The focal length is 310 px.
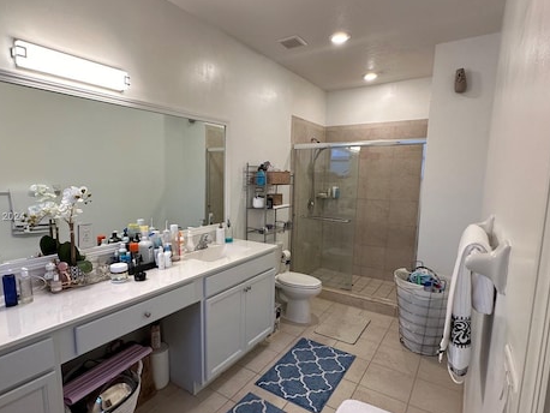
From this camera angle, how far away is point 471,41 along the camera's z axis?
2697mm

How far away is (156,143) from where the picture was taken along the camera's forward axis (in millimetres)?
2150

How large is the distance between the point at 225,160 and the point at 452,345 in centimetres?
210

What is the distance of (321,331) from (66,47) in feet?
9.20

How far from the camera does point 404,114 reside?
12.5 feet

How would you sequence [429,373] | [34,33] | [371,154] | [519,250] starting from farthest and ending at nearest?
[371,154], [429,373], [34,33], [519,250]

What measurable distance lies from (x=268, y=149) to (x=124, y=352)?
2.19 m

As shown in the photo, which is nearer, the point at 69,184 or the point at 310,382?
the point at 69,184

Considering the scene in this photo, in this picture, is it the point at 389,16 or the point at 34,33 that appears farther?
the point at 389,16

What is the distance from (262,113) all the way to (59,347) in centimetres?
249

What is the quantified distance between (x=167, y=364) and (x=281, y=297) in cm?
130

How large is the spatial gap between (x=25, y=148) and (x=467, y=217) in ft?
10.5

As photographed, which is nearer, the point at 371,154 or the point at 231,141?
the point at 231,141

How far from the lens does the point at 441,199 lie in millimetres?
2891

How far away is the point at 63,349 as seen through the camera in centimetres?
122

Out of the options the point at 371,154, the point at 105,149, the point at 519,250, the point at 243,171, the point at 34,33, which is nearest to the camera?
the point at 519,250

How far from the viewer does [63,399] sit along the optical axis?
121 cm

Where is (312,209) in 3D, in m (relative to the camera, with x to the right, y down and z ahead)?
(0.46, 0.05, 3.98)

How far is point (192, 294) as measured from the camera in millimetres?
1801

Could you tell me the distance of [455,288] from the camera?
3.21 feet

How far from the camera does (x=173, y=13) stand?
2.16m

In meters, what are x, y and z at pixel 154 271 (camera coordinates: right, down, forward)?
(-0.75, 0.41, 1.86)

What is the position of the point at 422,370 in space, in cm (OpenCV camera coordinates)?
(108, 123, 236)
